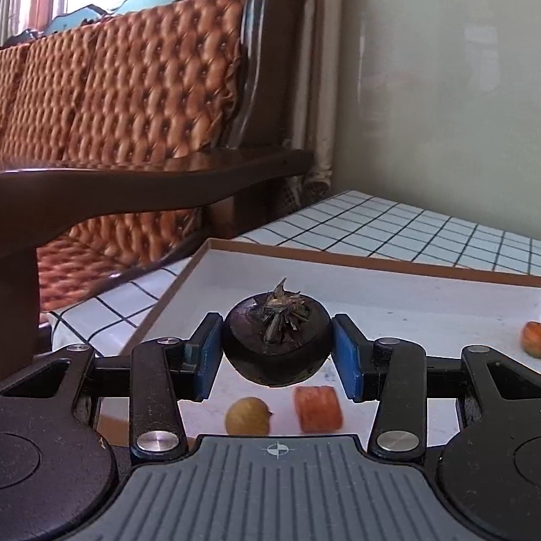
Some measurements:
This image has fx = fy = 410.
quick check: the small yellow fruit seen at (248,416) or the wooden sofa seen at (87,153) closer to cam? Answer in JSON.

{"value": "small yellow fruit"}

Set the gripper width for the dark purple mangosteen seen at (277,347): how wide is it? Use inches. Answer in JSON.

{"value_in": 1.5}

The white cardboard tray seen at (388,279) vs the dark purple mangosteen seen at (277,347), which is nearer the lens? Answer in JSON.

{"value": "dark purple mangosteen"}

